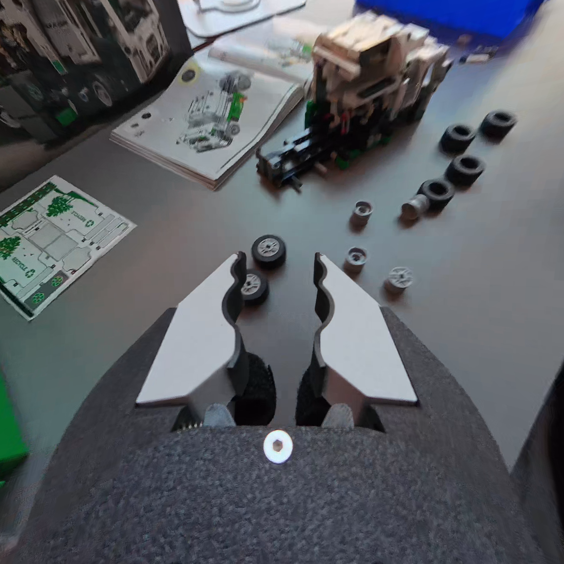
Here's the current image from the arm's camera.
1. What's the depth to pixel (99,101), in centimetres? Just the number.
29.4
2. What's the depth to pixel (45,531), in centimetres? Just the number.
4.2
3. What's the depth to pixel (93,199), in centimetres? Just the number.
25.8
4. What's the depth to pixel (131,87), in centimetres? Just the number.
31.3
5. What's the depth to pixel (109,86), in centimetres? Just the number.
29.4
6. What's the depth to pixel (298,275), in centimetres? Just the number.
20.7
